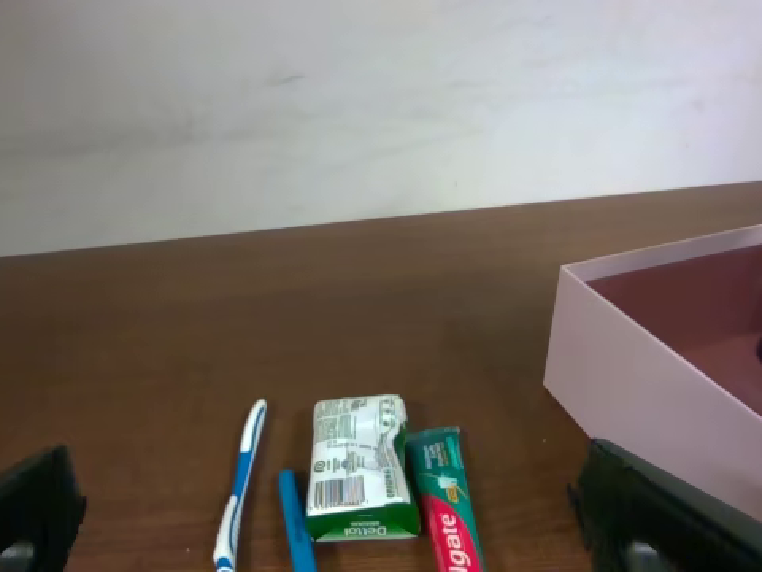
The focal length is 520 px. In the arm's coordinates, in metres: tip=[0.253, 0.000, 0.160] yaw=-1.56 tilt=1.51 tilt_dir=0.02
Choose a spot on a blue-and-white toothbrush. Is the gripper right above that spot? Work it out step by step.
Blue-and-white toothbrush: pixel (226, 547)
Where the gripper would land: below the picture
Offset right in the picture ≈ -0.068 m
Offset up in the picture ≈ 0.092 m
Picture right, in the arm's axes = (cos(yaw), sin(yaw)) = (cos(-1.56), sin(-1.56)) = (0.011, -1.000)
Picture up, in the arm's axes = (-sin(yaw), cos(yaw)) = (1.000, 0.011)
Move = offset right × picture right + offset up × picture up = -0.068 × (0.011, -1.000) + 0.092 × (1.000, 0.011) = (0.091, 0.069) m
Target = tip + move = (0.253, 0.000) + (0.091, 0.069) = (0.344, 0.069) m
Distance to move = √(0.091² + 0.069²) = 0.114 m
Lined up (within 0.02 m)? 0.114 ≥ 0.02, so no
